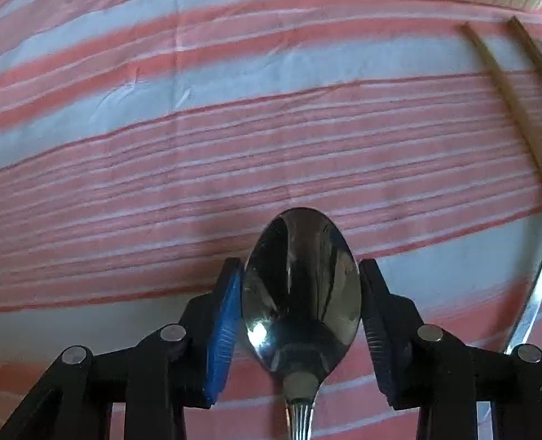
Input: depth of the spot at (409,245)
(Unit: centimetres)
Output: around 13 cm
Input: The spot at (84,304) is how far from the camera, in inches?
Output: around 5 in
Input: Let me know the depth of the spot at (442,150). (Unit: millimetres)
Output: around 136 mm
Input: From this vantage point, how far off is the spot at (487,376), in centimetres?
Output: around 6 cm
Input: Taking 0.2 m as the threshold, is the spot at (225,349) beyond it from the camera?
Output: no
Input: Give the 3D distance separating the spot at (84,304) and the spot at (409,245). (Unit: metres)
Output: around 0.14 m
